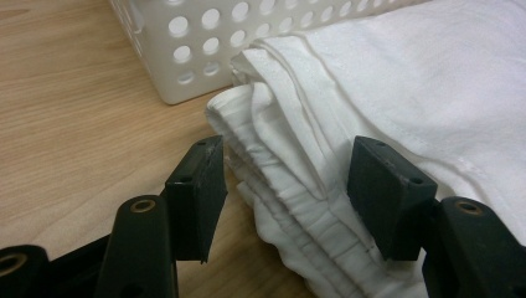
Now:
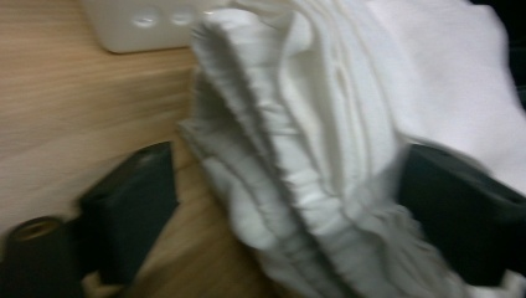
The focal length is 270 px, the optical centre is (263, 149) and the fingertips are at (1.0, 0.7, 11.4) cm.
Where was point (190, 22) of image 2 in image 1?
[218, 72]
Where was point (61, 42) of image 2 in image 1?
[140, 105]
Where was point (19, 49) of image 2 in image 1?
[118, 115]
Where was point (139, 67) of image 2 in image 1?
[189, 111]
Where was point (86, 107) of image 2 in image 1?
[157, 145]
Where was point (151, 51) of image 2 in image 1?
[195, 98]
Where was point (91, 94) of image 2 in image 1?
[159, 136]
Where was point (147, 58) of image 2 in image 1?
[193, 103]
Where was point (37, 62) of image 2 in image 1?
[128, 121]
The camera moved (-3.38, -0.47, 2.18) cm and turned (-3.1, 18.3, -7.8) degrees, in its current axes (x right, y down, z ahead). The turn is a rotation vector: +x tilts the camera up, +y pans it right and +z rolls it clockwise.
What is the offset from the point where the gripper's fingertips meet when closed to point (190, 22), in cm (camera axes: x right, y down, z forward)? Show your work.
Match in image 1: (218, 72)
Lens distortion: small
Without the rotation = (218, 72) rotated by (3.1, -18.3, 7.8) degrees = (133, 34)
Parallax in x = 133 - 190 = -57 px
Pixels from centre = 133 - 263 = -130 px
Depth = (focal length * move right - pixels from centre * move ahead) / parallax = (270 * (-3.38) - (-130) * 2.18) / (-57) = (-912.6 - (-283.4)) / (-57) = -629.2 / (-57) = 11.0 cm
Right of the camera = (x - centre x) * depth / focal length = (190 - 263) * 11.0 / 270 = -3.0 cm
Down from the camera = (y - centre y) * depth / focal length = (22 - 149) * 11.0 / 270 = -5.2 cm
From the fingertips = (right, down, depth) - fingertips = (-3.0, -5.2, 11.0) - (1.0, 0.7, 11.4) = (-4.0, -5.9, -0.4) cm
Would the fingertips close on that exact spot? no
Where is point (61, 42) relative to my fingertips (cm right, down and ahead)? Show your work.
Match in image 1: (140, 105)
Lens distortion: small
Without the rotation = (140, 105) rotated by (3.1, -18.3, 7.8) degrees = (21, 50)
Parallax in x = 21 - 61 = -40 px
Pixels from centre = 21 - 263 = -242 px
Depth = (focal length * move right - pixels from centre * move ahead) / parallax = (270 * (-3.38) - (-242) * 2.18) / (-40) = (-912.6 - (-527.56)) / (-40) = -385.04 / (-40) = 9.6 cm
Right of the camera = (x - centre x) * depth / focal length = (61 - 263) * 9.6 / 270 = -7.2 cm
Down from the camera = (y - centre y) * depth / focal length = (42 - 149) * 9.6 / 270 = -3.8 cm
From the fingertips = (right, down, depth) - fingertips = (-7.2, -3.8, 9.6) - (1.0, 0.7, 11.4) = (-8.2, -4.5, -1.8) cm
Would the fingertips close on that exact spot? no
